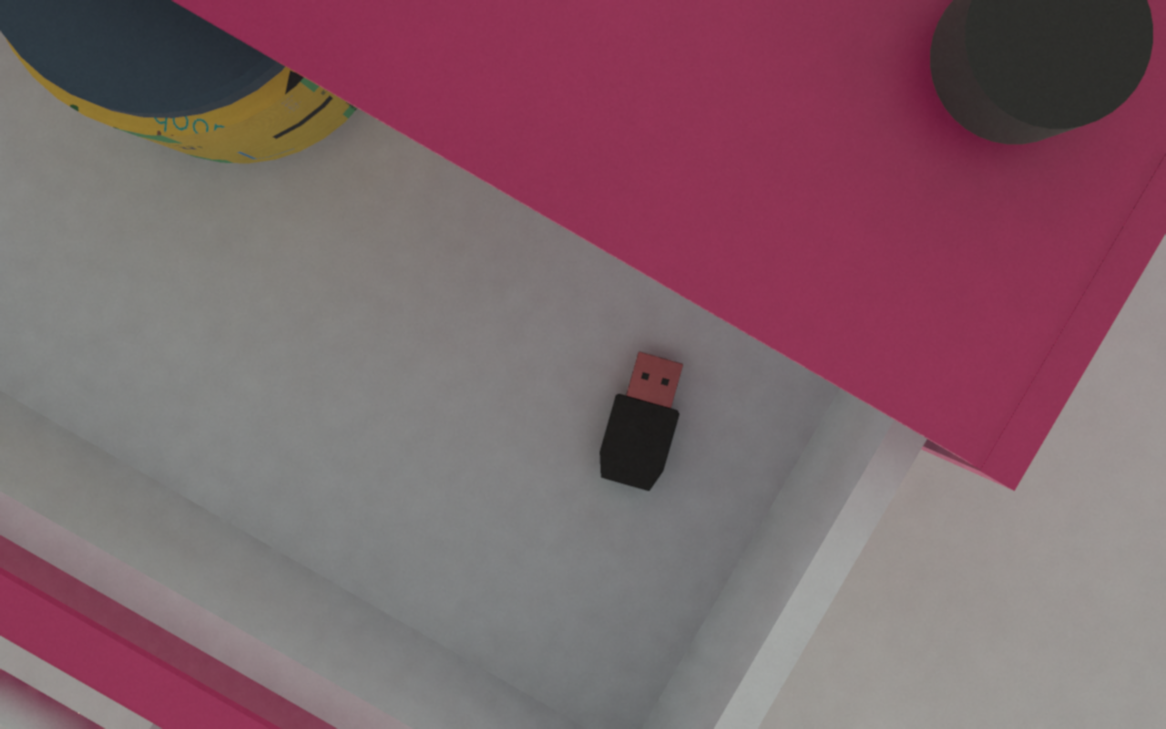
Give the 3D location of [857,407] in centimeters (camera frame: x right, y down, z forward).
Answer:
(6.5, 1.0, 49.8)

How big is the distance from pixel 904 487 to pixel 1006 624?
3.16 inches

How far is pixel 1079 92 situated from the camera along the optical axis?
36.7 cm

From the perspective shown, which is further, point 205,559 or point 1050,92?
point 205,559

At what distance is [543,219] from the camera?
0.543 meters

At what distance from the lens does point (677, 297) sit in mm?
543

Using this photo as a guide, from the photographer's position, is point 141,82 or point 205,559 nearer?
point 141,82

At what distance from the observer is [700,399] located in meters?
0.544

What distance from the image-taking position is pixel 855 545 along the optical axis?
1.449 feet

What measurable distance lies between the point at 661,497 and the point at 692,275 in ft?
0.488

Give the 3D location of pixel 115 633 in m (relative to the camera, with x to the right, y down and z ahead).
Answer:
(-0.094, 0.054, 0.418)

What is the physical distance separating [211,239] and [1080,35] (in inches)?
10.06

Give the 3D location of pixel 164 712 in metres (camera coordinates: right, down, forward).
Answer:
(-0.084, 0.069, 0.418)

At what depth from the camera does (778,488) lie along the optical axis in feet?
1.787

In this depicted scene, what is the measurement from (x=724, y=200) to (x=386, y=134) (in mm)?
160

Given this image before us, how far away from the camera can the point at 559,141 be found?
405 mm

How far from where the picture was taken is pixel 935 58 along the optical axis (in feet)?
1.306

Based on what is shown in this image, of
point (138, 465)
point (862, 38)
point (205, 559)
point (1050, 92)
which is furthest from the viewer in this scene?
point (138, 465)

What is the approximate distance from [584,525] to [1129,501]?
0.504 m

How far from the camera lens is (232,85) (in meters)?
0.425

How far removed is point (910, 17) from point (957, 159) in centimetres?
2.9

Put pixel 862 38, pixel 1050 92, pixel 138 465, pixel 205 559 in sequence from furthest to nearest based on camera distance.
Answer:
pixel 138 465
pixel 205 559
pixel 862 38
pixel 1050 92

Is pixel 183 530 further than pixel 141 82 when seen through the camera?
Yes
